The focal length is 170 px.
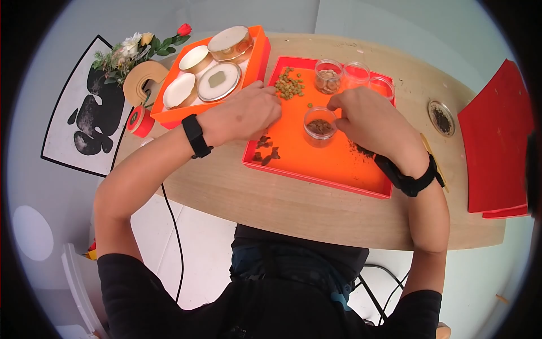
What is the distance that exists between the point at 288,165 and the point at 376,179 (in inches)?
7.31

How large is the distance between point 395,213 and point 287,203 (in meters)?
0.235

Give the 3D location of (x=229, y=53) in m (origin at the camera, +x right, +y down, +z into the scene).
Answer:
(-0.110, -0.297, 0.338)

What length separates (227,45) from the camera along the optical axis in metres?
0.319

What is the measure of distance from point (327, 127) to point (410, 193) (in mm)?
209

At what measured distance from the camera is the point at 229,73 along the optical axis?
1.096 ft

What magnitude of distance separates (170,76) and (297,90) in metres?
0.379

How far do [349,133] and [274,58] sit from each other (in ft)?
1.200

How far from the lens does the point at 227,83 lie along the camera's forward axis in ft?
1.079

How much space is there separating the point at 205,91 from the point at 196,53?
194mm

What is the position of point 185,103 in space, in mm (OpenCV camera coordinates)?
(-220, -179, 368)

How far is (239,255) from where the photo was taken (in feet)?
1.710

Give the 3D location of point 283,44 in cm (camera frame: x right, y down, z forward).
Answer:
(3.0, -40.6, 43.2)

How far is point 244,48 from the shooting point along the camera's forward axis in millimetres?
342

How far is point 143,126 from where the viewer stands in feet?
1.521

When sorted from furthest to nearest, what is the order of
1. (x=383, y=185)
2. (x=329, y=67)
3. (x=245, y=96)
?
1. (x=329, y=67)
2. (x=383, y=185)
3. (x=245, y=96)

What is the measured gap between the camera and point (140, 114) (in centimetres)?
41.7

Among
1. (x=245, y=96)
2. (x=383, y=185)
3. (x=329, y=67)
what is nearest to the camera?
(x=245, y=96)

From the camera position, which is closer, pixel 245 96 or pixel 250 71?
pixel 245 96

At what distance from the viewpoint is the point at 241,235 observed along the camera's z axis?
1.945 feet

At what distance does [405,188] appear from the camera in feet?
0.602

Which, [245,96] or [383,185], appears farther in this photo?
[383,185]
